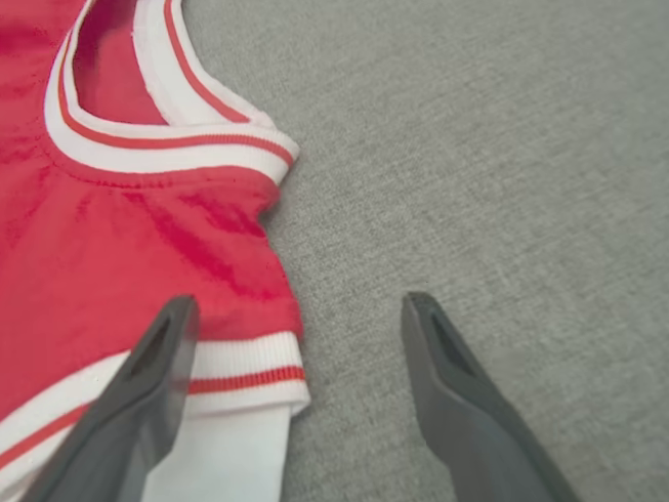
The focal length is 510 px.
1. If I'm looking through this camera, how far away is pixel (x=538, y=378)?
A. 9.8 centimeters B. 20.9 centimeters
A.
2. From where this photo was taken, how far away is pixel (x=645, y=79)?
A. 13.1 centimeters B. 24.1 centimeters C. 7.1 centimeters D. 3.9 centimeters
A.
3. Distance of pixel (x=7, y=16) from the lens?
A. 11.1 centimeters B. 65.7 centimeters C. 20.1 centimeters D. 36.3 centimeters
C.
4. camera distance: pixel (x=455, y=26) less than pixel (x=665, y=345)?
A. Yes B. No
B.
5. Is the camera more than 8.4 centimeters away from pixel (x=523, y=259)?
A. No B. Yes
B.
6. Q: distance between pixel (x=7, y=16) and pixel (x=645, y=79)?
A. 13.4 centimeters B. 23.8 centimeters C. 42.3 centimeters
B.
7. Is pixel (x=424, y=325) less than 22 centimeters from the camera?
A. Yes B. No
A.
